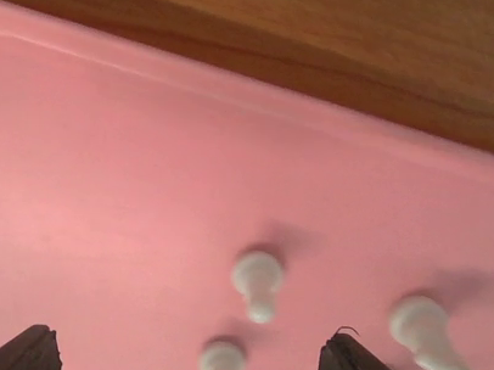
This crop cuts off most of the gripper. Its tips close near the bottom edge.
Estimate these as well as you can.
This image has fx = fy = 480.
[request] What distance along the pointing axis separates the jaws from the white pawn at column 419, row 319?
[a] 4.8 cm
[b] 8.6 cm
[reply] a
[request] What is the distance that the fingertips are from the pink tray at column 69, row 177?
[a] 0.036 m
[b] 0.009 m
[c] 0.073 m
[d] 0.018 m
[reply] c
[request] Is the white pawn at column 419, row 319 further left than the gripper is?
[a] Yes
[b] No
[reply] b
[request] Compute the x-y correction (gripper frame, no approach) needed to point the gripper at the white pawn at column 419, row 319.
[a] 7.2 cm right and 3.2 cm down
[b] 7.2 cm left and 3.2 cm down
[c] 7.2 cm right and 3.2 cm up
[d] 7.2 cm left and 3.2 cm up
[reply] a
